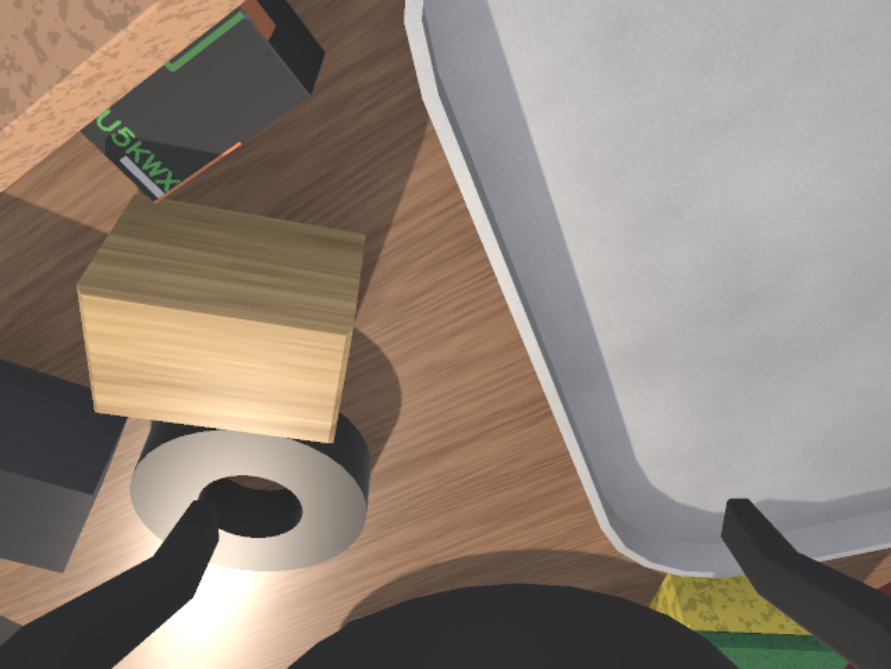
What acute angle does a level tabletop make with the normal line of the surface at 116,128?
90 degrees
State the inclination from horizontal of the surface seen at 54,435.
90 degrees
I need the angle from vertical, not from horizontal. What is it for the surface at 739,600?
0 degrees
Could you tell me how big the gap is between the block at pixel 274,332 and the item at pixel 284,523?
21 millimetres
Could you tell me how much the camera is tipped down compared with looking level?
50 degrees
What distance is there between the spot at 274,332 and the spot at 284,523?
106 millimetres
